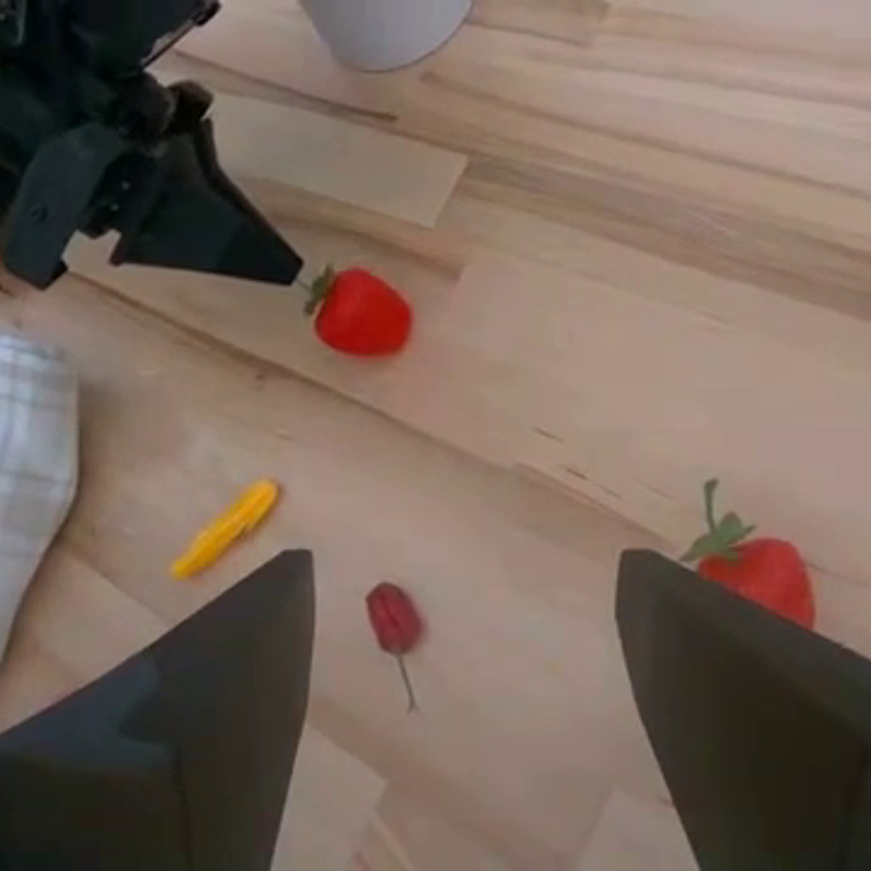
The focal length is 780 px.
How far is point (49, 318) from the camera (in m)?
0.476
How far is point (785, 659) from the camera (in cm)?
7.2
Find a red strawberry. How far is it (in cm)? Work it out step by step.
Location: (364, 322)
Endpoints: (311, 300), (410, 324)
Apparent span = √((410 - 311)² + (324 - 300)²) = 102 px
Physical span ≈ 4.8 cm
Depth = focal length × physical span / apparent span = 780 × 4.8 / 102 = 36.7 cm
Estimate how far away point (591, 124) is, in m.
0.374
